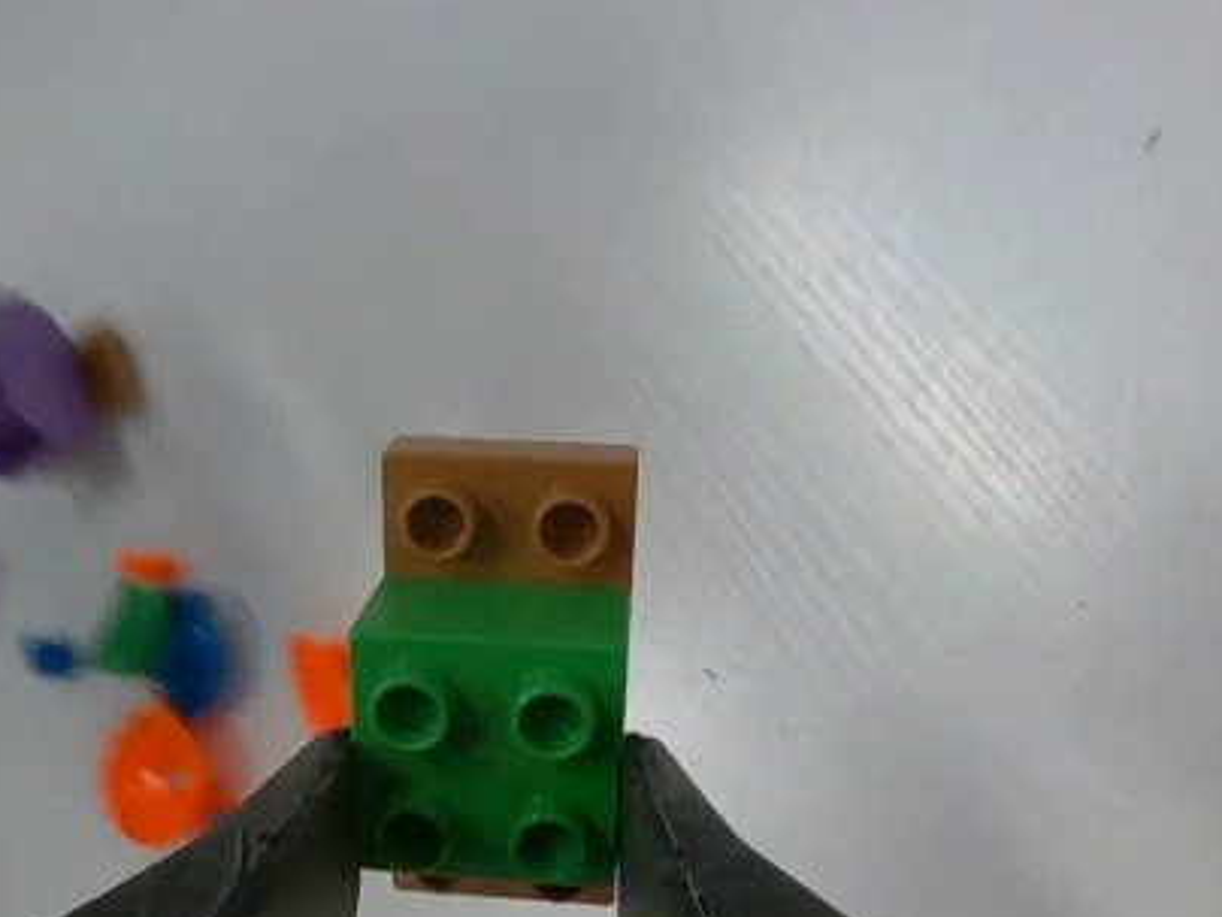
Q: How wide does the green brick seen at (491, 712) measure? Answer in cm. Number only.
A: 3
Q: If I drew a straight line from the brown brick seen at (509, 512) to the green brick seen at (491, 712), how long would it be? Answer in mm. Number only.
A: 26
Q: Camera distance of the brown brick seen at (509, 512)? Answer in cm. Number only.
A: 15
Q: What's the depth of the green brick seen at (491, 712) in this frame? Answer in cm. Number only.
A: 13
